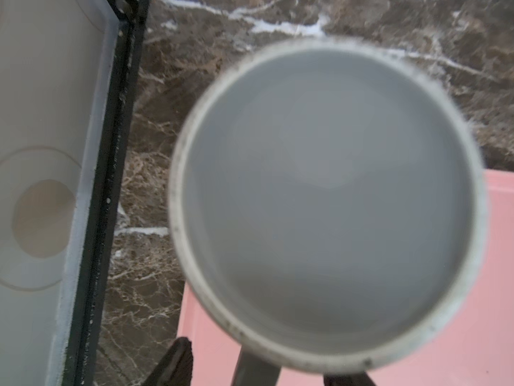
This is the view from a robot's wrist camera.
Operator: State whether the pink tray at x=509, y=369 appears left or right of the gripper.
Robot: Relative to the end effector, the pink tray falls on the right.
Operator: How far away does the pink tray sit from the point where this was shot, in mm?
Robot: The camera sees the pink tray at a depth of 155 mm.
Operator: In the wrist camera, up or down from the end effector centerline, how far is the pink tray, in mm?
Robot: The tool-frame vertical offset from the gripper line to the pink tray comes out to 66 mm down.
